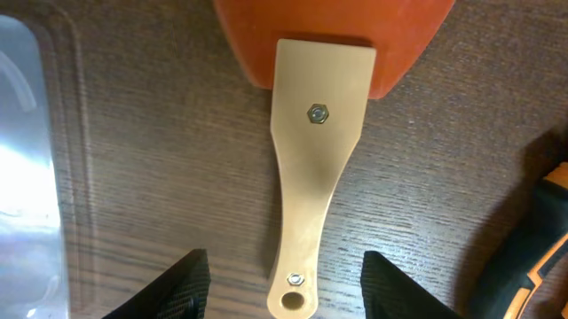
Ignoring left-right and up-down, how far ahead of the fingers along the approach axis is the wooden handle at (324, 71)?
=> 0.033 metres
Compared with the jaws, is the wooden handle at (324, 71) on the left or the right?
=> Right
